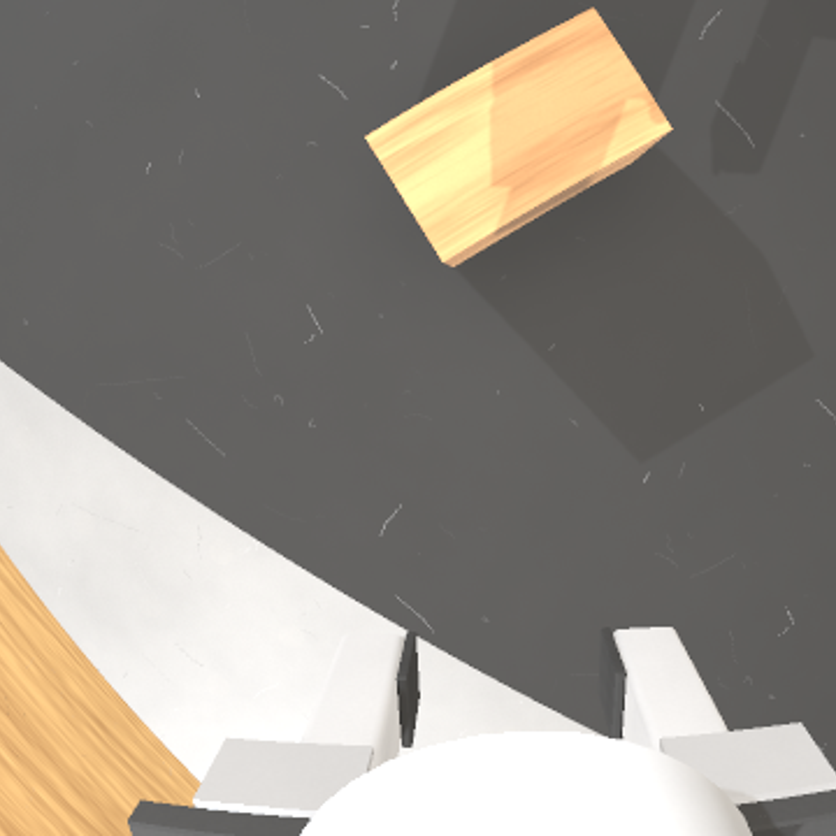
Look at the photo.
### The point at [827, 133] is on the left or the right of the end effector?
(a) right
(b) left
(a)

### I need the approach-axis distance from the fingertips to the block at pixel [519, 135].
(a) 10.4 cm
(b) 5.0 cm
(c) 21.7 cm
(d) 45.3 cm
(b)

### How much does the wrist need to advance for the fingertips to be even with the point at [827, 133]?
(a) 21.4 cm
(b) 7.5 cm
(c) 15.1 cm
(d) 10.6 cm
(d)

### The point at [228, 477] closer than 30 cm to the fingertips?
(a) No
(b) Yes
(b)

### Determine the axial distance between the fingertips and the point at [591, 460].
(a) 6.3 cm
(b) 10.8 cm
(b)

